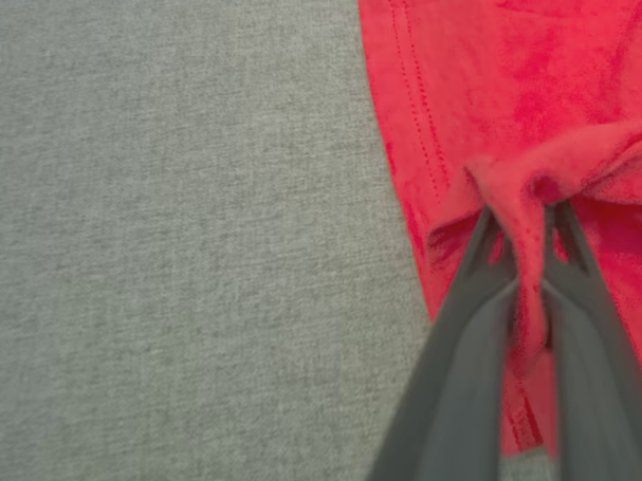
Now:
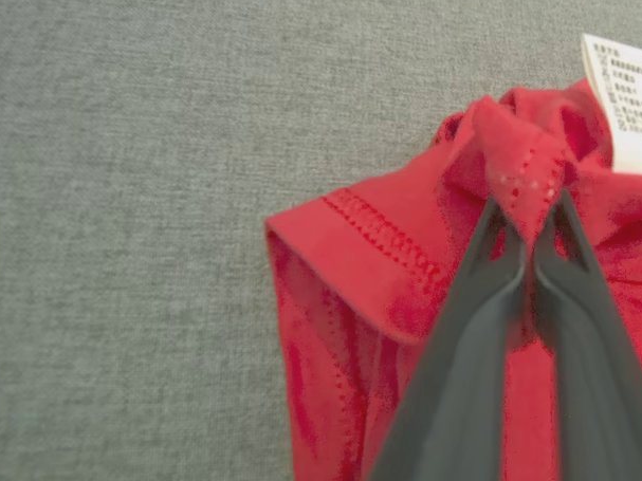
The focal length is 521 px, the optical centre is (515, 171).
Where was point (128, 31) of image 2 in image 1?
[282, 226]
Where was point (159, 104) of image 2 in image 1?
[329, 299]
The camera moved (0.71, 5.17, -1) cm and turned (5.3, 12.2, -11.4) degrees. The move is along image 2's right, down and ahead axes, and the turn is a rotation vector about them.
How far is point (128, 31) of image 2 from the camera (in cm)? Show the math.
In image 1: (282, 226)
Lens distortion: too large to triangulate
Depth by eye ≈ 14.1 cm
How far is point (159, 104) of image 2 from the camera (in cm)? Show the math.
In image 1: (329, 299)
Lens distortion: too large to triangulate
Depth by eye ≈ 13.4 cm
